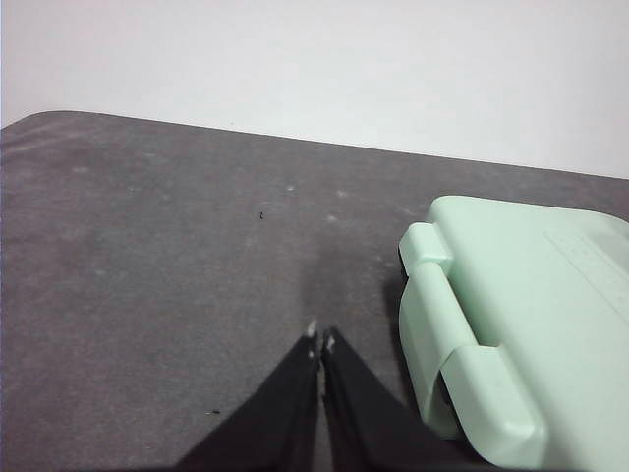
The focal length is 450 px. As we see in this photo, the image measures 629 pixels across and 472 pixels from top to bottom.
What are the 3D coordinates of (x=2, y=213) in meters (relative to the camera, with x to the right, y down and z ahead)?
(-0.283, -0.020, 0.397)

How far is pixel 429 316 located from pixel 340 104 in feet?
1.645

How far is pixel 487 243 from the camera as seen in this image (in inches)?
11.38

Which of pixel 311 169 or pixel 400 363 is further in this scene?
pixel 311 169

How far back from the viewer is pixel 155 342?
291 mm

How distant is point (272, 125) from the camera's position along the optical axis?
27.39 inches

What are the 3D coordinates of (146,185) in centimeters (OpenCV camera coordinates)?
(-19.0, -5.6, 48.7)

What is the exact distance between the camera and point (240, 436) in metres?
0.073

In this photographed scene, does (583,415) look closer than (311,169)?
Yes

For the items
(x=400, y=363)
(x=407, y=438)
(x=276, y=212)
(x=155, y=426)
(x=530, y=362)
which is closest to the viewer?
(x=407, y=438)

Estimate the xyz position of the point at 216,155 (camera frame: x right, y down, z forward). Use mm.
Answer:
(-140, -107, 593)

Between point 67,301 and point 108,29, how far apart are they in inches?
18.24

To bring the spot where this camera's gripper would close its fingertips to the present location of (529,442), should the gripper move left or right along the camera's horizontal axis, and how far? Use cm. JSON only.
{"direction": "right", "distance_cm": 7.8}

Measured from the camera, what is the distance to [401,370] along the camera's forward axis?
0.985 ft

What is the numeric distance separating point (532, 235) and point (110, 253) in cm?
32.3

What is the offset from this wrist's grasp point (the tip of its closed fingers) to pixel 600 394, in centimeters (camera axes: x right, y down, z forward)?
(11.2, 3.5, 5.8)

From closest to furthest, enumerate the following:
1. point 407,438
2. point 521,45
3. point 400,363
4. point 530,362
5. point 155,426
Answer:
point 407,438, point 530,362, point 155,426, point 400,363, point 521,45

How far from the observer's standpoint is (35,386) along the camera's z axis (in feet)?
0.819

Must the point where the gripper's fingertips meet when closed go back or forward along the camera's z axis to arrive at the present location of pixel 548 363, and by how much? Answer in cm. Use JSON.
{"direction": "forward", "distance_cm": 7.3}

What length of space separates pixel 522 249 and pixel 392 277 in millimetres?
131

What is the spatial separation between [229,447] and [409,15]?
2.174 feet

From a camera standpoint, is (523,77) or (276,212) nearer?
(276,212)

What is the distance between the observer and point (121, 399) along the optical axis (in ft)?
0.824

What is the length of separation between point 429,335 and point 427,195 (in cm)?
36.2

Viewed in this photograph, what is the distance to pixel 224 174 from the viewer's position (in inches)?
21.40

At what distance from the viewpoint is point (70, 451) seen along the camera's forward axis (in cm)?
22.1

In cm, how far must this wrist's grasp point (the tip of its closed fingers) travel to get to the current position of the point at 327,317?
21.7
